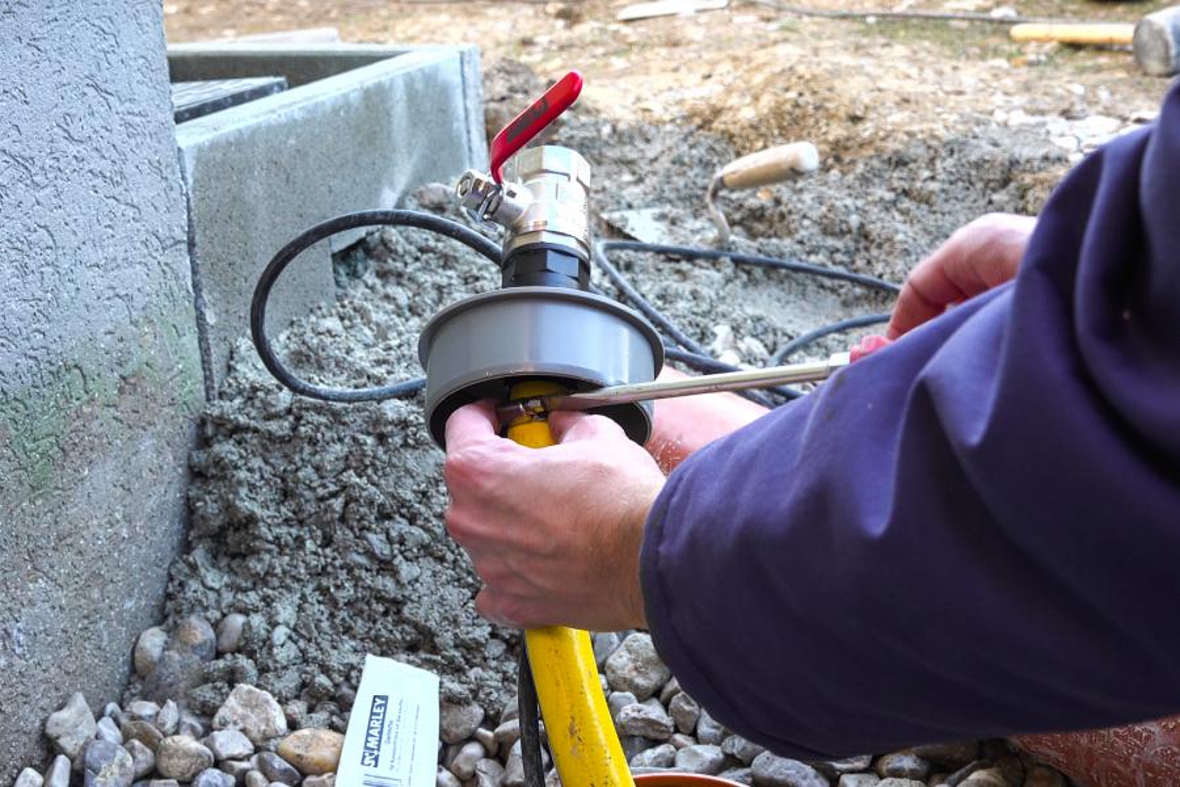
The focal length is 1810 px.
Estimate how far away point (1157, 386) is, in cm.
63.3
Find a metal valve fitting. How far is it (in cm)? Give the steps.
Position in the image: (538, 217)
Edge pixels: (515, 156), (564, 286)
Size in the image = sqrt((564 - 515)^2 + (286 - 156)^2) = 139 px
Actual size ≈ 7.4 cm
Distance = focal length * actual size / size in the image = 1810 * 7.4 / 139 = 96.4 cm
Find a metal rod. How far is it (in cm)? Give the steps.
Position in the image: (679, 387)
Edge pixels: (496, 411), (847, 363)
Size in the image = sqrt((847 - 496)^2 + (411 - 363)^2) = 354 px
Actual size ≈ 17.1 cm
Distance = focal length * actual size / size in the image = 1810 * 17.1 / 354 = 87.4 cm
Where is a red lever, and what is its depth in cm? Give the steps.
Position in the image: (534, 121)
Edge pixels: (492, 179), (580, 74)
Size in the image = sqrt((580 - 492)^2 + (179 - 74)^2) = 137 px
Actual size ≈ 7.2 cm
Distance = focal length * actual size / size in the image = 1810 * 7.2 / 137 = 95.1 cm
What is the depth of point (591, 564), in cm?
81.3
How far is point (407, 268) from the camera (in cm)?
148.4
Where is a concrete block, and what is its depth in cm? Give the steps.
Position in the image: (311, 163)
Edge pixels: (196, 265), (471, 47)
Size in the image = sqrt((471 - 196)^2 + (265 - 47)^2) = 351 px
Actual size ≈ 27.9 cm
Distance = focal length * actual size / size in the image = 1810 * 27.9 / 351 = 143.9 cm
